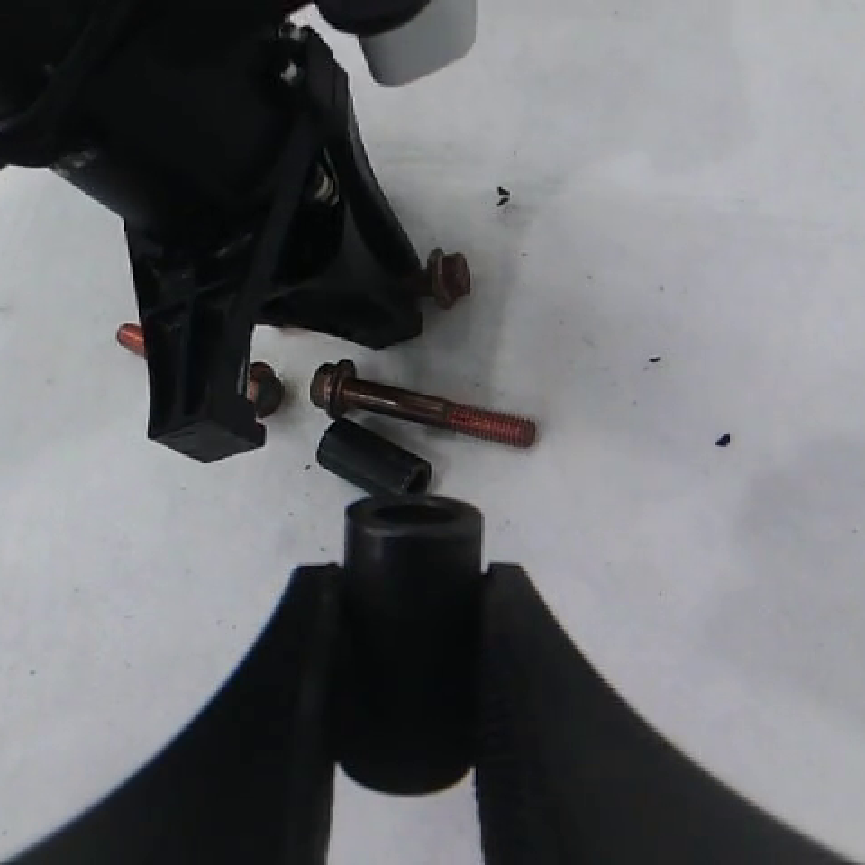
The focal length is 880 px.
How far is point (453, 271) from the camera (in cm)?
28.7
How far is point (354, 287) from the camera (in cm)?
24.6
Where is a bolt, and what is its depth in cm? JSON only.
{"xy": [339, 391], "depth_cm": 28.8}
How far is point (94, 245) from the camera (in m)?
0.358
